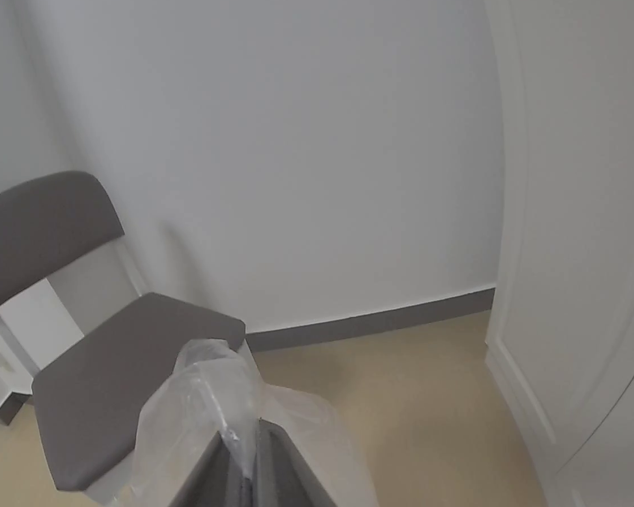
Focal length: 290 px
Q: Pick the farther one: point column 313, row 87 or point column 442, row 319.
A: point column 442, row 319
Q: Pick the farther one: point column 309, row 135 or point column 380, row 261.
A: point column 380, row 261
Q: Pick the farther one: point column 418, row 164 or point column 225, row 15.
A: point column 418, row 164
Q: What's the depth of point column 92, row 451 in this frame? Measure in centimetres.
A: 25.6 cm
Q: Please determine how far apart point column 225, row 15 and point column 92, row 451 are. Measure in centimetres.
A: 88.2 cm
